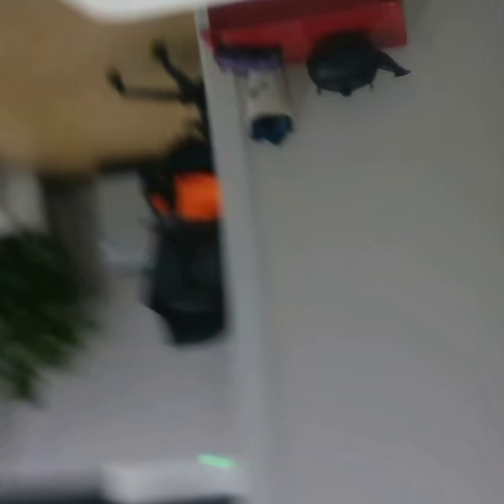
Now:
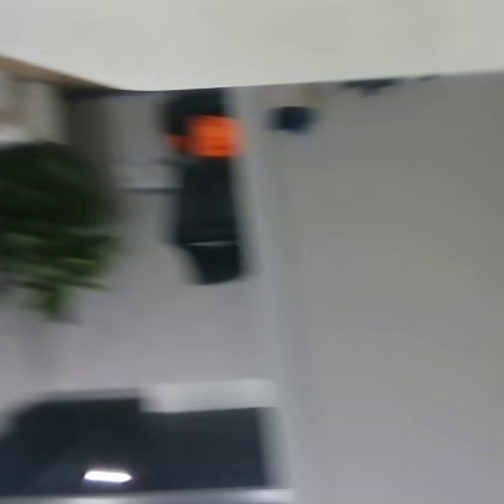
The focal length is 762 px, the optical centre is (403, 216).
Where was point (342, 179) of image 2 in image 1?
[321, 183]
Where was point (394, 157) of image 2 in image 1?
[371, 157]
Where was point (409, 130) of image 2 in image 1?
[383, 129]
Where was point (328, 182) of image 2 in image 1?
[307, 188]
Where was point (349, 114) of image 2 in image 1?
[323, 119]
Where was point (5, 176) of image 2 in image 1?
out of view
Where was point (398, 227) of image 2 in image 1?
[380, 226]
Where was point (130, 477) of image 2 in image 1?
out of view
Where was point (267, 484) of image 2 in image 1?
out of view
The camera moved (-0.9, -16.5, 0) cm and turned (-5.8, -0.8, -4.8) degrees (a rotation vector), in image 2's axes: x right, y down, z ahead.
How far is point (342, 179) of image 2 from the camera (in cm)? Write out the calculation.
Match in image 1: (321, 183)
Lens distortion: small
With the camera's turn undone = (321, 183) rotated by (5.8, 0.8, 4.8) degrees = (337, 99)
Disparity in y = 99 − 179 = -80 px
Pixels from centre = 99 − 216 = -117 px
Depth = (focal length × move down − pixels from centre × move ahead) ÷ disparity = (762 × (-16.5) − (-117) × 0) ÷ (-80) = (-12573 − 0) ÷ (-80) = -12573 ÷ (-80) = 157.2 cm
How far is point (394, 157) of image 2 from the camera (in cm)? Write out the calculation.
Match in image 1: (371, 157)
Lens distortion: small
With the camera's turn undone = (371, 157) rotated by (5.8, 0.8, 4.8) degrees = (390, 77)
Disparity in y = 77 − 157 = -80 px
Pixels from centre = 77 − 216 = -139 px
Depth = (focal length × move down − pixels from centre × move ahead) ÷ disparity = (762 × (-16.5) − (-139) × 0) ÷ (-80) = (-12573 − 0) ÷ (-80) = -12573 ÷ (-80) = 157.2 cm
